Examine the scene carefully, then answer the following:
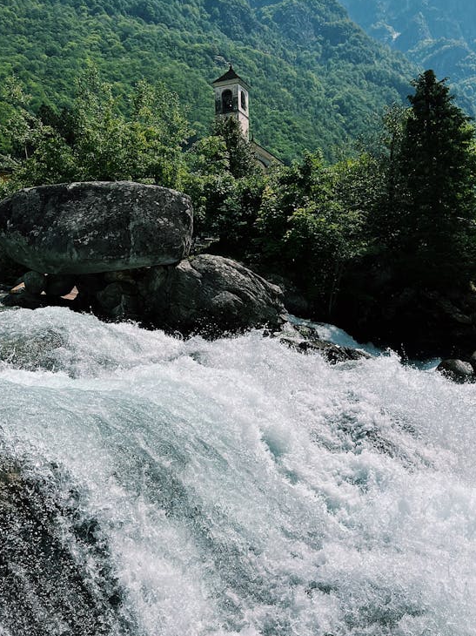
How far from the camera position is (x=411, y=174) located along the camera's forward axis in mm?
20390

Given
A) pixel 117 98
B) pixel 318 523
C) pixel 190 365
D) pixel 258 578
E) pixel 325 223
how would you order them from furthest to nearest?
pixel 117 98, pixel 325 223, pixel 190 365, pixel 318 523, pixel 258 578

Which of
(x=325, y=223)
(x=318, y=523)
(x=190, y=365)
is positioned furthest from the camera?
(x=325, y=223)

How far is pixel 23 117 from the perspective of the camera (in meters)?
23.0

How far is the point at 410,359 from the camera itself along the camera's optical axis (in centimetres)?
1834

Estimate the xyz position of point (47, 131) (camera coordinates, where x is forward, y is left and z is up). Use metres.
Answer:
(21.32, 8.08, 7.92)

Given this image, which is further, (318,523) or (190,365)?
(190,365)

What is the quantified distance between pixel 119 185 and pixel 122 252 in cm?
184

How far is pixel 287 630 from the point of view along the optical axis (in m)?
4.19

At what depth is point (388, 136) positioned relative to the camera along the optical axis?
93.9ft

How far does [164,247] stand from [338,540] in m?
9.75

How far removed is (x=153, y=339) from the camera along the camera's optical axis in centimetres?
1168

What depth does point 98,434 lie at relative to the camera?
215 inches

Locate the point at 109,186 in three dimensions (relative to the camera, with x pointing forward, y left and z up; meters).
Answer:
(13.40, 3.41, 3.50)

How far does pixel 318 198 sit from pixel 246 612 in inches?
708

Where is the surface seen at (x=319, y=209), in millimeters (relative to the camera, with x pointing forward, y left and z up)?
(19673, -3148, 4196)

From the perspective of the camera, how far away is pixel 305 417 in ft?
26.2

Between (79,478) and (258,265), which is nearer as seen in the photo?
(79,478)

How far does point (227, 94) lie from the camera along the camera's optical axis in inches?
2433

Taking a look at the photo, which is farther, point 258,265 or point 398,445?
point 258,265

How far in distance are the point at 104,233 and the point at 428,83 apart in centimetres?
1536

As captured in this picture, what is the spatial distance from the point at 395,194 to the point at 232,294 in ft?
35.1

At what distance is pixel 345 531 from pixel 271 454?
4.84 ft
